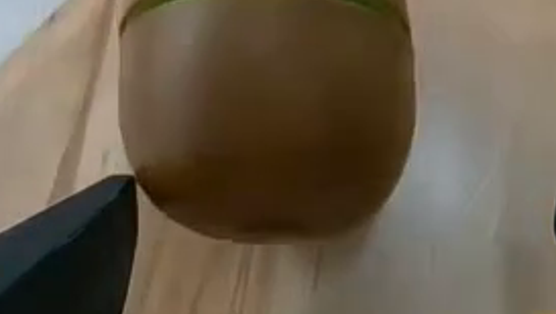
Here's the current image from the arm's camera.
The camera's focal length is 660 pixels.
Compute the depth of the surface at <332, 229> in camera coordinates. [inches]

Approximately 4 inches.

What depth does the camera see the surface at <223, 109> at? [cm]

Approximately 10 centimetres.

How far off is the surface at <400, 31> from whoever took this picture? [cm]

It's 11 centimetres away.

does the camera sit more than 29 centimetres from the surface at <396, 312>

No

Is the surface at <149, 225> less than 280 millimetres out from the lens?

Yes

